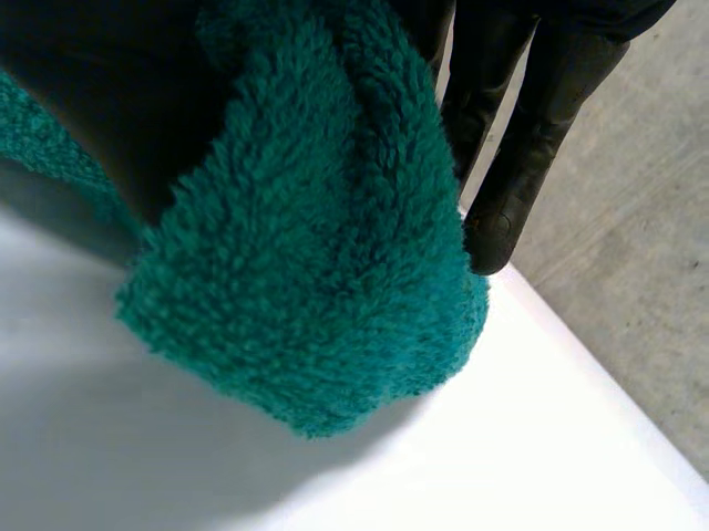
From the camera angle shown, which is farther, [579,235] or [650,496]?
[579,235]

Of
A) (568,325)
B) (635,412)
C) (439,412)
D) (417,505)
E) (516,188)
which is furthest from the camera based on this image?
(568,325)

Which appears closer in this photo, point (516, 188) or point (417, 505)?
point (516, 188)

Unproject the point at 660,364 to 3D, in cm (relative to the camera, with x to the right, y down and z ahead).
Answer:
(35.7, 11.8, 49.7)

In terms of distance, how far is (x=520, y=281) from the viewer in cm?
55.7

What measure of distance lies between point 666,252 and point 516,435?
0.42 m

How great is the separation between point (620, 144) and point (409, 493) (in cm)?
56.9

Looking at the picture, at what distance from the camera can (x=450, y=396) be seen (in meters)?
0.20

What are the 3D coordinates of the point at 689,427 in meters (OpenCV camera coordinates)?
(0.372, 0.182, 0.475)

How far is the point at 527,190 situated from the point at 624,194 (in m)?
0.52

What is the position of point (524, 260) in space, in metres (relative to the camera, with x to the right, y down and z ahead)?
(0.242, -0.002, 0.608)

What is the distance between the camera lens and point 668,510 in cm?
29.7

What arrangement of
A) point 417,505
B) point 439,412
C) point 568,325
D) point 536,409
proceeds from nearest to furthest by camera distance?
point 417,505 < point 439,412 < point 536,409 < point 568,325

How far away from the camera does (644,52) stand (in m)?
0.55

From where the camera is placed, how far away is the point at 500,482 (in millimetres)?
179

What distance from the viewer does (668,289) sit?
501mm

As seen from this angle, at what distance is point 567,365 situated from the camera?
404 millimetres

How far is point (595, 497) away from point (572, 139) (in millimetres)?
489

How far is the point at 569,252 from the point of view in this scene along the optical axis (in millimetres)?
572

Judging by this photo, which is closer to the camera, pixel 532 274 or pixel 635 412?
pixel 635 412

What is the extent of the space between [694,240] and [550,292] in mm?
167

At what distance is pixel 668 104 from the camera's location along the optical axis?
0.52 meters

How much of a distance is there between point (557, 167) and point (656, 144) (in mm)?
113
